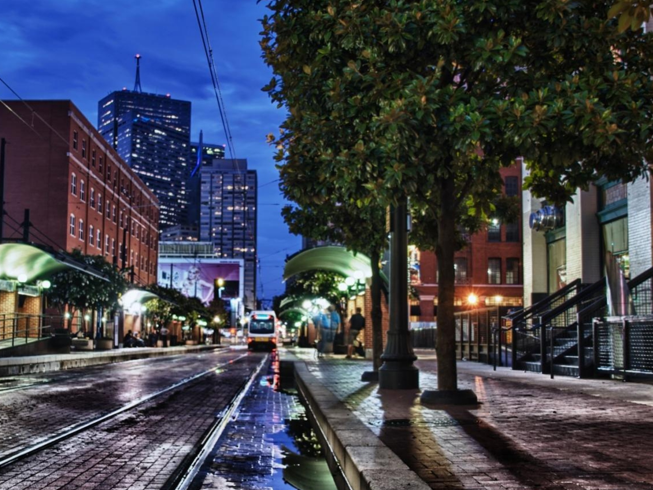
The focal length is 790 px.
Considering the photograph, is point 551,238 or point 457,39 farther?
point 551,238

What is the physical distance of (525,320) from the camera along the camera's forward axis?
962 inches

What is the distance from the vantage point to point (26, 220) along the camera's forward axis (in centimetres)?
3758

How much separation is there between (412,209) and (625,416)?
664cm

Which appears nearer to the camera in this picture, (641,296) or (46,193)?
(641,296)

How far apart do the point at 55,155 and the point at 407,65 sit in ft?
165

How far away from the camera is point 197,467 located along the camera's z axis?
24.7 feet

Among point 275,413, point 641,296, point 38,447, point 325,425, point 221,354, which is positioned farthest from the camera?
point 221,354

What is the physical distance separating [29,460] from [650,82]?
27.4ft

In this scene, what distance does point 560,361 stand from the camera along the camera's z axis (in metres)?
19.3

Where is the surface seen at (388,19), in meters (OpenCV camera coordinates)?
(0.74, -2.73, 9.73)

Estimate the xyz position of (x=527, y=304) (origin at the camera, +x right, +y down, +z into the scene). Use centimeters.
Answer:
(718, 215, 2908)

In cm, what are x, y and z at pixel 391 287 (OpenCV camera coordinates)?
(116, 75, 1426)

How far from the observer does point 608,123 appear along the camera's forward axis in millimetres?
9263

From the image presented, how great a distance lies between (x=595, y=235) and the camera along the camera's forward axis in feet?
77.8

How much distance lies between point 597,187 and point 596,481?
62.2ft

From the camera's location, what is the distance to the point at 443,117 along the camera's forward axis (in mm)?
9817

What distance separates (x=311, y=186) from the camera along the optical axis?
12.7 meters

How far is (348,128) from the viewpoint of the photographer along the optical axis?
11108mm

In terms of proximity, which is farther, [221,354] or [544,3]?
[221,354]

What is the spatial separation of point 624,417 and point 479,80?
4.69m

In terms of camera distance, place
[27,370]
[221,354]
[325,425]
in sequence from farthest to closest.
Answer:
[221,354] → [27,370] → [325,425]

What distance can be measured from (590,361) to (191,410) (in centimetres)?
893
